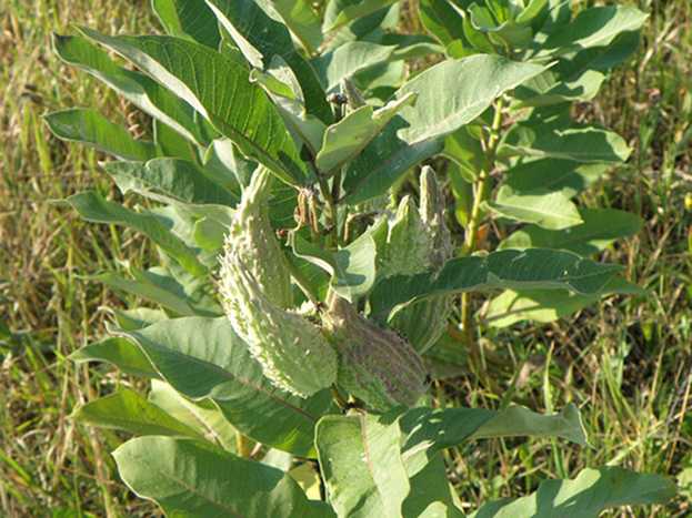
Prompt: Please tell me the depth of the large green leaf at (493, 277) as seen from the camera. (in mm)
Response: 480mm

Prompt: Tell me how long the green seed pod at (439, 253) is, end to end. (in mm)
Response: 94mm

Prompt: what depth is the green seed pod at (439, 253) at
(in mm)
Response: 507mm

